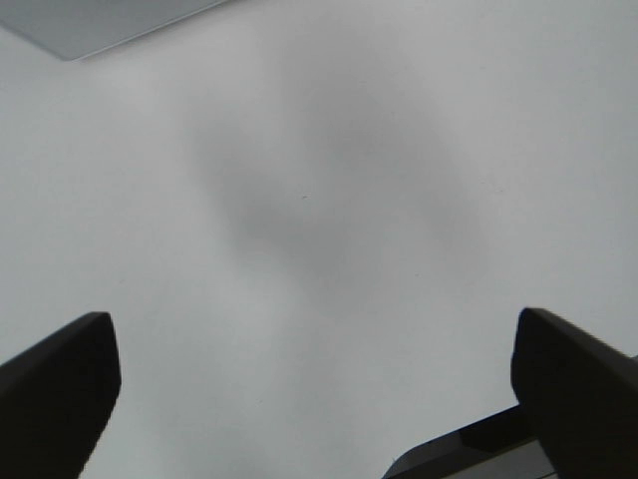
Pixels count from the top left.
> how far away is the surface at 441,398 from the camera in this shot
34.2 centimeters
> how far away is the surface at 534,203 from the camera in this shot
33.3 centimeters
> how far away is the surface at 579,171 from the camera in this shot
33.2 centimeters
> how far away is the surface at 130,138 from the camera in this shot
33.0 centimeters
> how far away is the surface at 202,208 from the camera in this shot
33.3 centimeters
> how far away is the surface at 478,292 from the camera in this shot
33.7 centimeters
